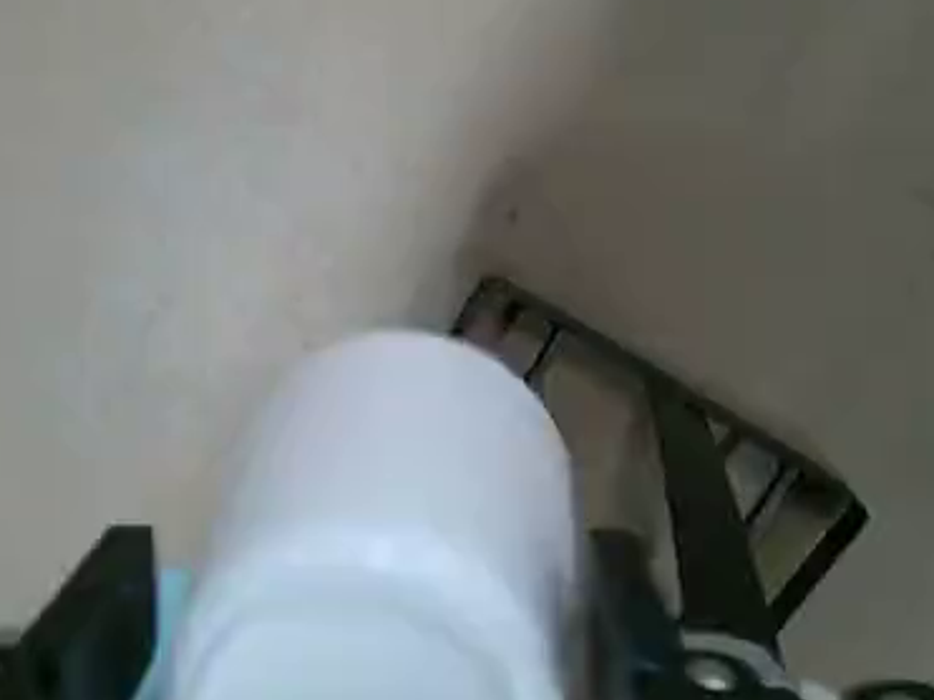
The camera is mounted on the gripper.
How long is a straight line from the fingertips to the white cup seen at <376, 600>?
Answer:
approx. 3.4 cm
